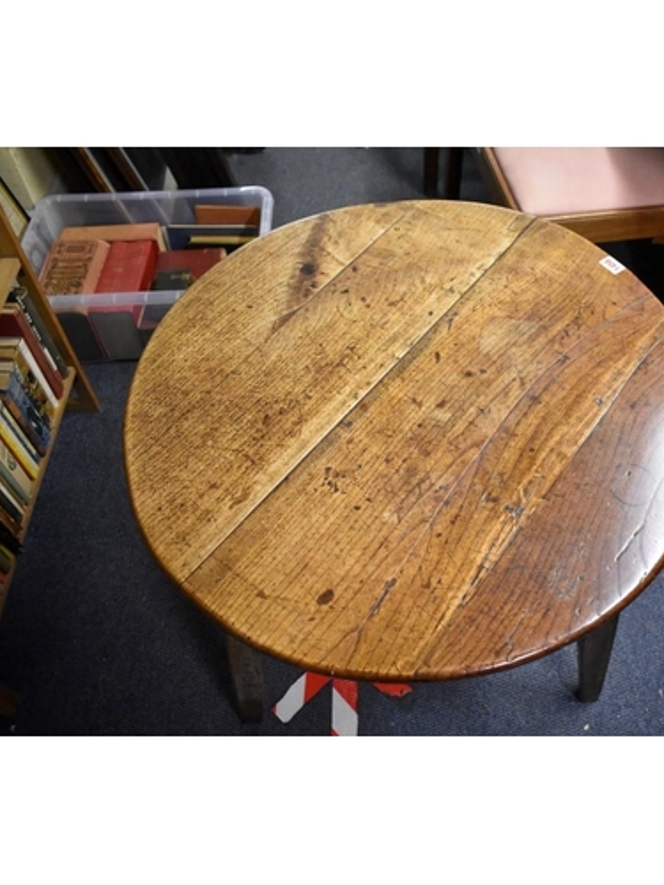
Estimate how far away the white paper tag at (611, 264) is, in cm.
112.6
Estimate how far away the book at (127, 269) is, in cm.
190.5
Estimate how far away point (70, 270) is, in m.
1.899
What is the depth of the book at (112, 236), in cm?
197.9
